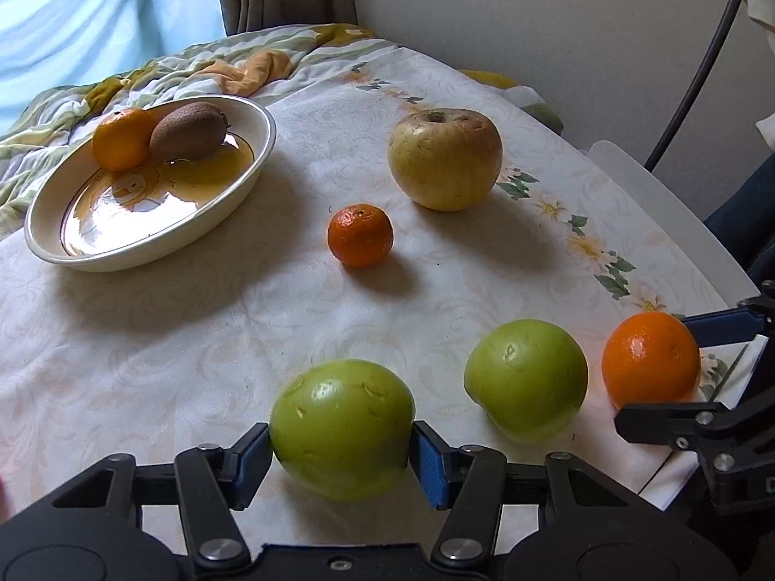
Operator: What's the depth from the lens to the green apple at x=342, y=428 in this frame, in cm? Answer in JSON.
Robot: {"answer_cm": 12.1}
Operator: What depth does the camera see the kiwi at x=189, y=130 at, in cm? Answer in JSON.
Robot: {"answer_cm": 24.7}
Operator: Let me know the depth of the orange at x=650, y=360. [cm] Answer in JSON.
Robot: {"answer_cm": 14.3}
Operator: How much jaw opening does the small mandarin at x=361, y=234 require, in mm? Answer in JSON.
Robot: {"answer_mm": 35}
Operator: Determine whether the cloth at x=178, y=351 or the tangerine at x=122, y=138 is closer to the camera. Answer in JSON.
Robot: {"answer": "cloth"}
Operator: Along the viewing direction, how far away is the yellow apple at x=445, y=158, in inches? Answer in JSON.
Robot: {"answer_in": 7.9}
